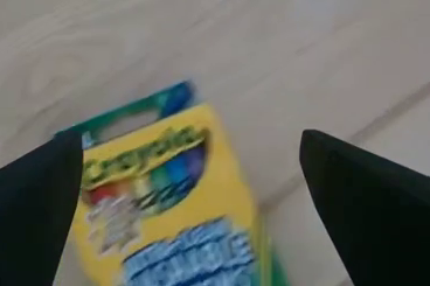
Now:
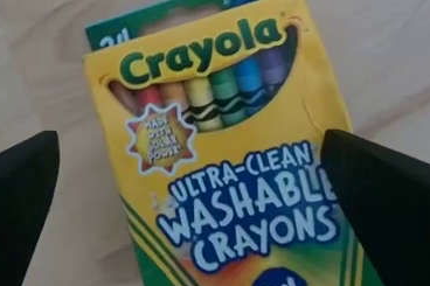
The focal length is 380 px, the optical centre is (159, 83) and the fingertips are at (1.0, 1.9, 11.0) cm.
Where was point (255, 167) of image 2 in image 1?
[185, 242]
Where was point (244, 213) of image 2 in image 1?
[180, 278]
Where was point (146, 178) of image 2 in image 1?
[104, 258]
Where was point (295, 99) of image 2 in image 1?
[211, 185]
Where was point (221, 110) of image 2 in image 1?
[157, 198]
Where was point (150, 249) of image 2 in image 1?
out of view
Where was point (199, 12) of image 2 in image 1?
[142, 115]
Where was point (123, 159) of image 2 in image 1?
[85, 245]
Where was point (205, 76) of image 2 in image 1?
[144, 173]
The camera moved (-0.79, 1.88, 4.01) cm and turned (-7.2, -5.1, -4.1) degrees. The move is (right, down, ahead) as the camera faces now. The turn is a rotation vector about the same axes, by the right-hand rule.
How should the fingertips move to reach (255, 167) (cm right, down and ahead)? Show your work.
In image 1: (185, 242)
Lens distortion: small
Without the rotation = (185, 242) rotated by (7.2, 5.1, 4.1) degrees = (208, 192)
Parallax in x = 208 - 255 = -47 px
Pixels from centre = 208 - 159 = 49 px
Depth = (focal length * move right - pixels from centre * move ahead) / parallax = (380 * (-0.79) - 49 * 4.01) / (-47) = (-300.2 - 196.49) / (-47) = -496.69 / (-47) = 10.6 cm
Right of the camera = (x - centre x) * depth / focal length = (255 - 159) * 10.6 / 380 = 2.7 cm
Down from the camera = (y - centre y) * depth / focal length = (167 - 83) * 10.6 / 380 = 2.3 cm
Offset = (right, down, depth) - fingertips = (2.7, 2.3, 10.6) - (1.0, 1.9, 11.0) = (1.7, 0.4, -0.4) cm
Would closing now pinch that exact spot? yes
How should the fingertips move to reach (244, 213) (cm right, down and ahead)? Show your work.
In image 1: (180, 278)
Lens distortion: small
Without the rotation = (180, 278) rotated by (7.2, 5.1, 4.1) degrees = (200, 224)
Parallax in x = 200 - 244 = -44 px
Pixels from centre = 200 - 159 = 41 px
Depth = (focal length * move right - pixels from centre * move ahead) / parallax = (380 * (-0.79) - 41 * 4.01) / (-44) = (-300.2 - 164.41) / (-44) = -464.61 / (-44) = 10.6 cm
Right of the camera = (x - centre x) * depth / focal length = (244 - 159) * 10.6 / 380 = 2.4 cm
Down from the camera = (y - centre y) * depth / focal length = (213 - 83) * 10.6 / 380 = 3.6 cm
Offset = (right, down, depth) - fingertips = (2.4, 3.6, 10.6) - (1.0, 1.9, 11.0) = (1.4, 1.7, -0.4) cm
Would closing now pinch that exact spot? maybe
